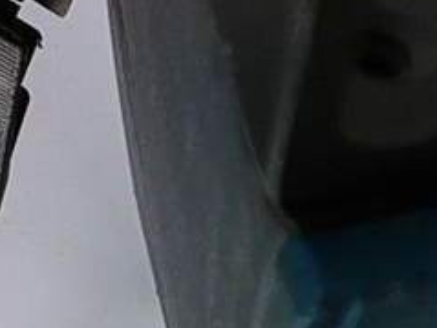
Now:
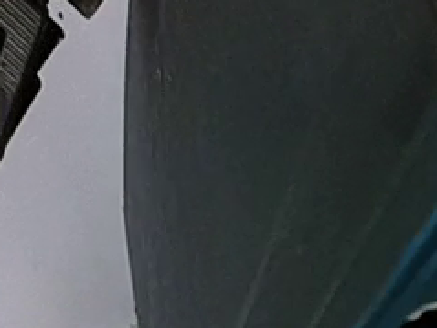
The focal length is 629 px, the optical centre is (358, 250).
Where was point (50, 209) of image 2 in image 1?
[67, 200]
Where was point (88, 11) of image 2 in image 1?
[62, 10]
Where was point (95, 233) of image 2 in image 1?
[115, 217]
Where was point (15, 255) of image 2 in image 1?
[38, 249]
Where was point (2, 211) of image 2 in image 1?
[17, 202]
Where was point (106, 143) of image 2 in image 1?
[115, 127]
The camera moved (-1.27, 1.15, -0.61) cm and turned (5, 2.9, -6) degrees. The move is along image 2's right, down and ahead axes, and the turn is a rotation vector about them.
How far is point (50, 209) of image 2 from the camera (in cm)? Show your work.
In image 1: (67, 200)
Lens distortion: too large to triangulate
Estimated depth ≈ 78.0 cm
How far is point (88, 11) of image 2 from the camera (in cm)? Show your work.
In image 1: (62, 10)
Lens distortion: too large to triangulate
Estimated depth ≈ 27.1 cm
